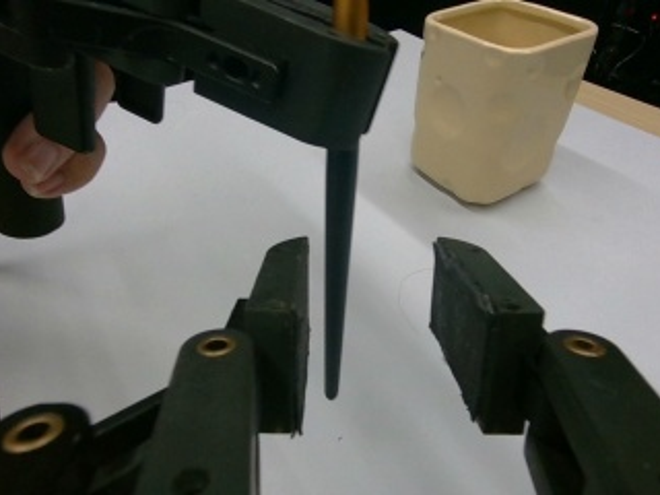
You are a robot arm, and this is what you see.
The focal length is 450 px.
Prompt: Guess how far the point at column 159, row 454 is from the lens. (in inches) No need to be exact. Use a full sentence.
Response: Seen from the camera, the point at column 159, row 454 lies at a depth of 2 inches.

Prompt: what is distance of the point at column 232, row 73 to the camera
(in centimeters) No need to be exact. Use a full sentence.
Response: The point at column 232, row 73 has a depth from the camera of 9 centimeters.

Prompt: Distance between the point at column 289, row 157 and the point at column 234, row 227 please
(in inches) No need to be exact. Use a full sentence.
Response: The direct distance between the point at column 289, row 157 and the point at column 234, row 227 works out to 4 inches.

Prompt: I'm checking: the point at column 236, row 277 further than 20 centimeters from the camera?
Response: Yes.

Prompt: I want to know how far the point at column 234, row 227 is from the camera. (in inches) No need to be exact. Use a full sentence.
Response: The depth of the point at column 234, row 227 is 12 inches.

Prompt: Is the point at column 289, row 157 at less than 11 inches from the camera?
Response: No.

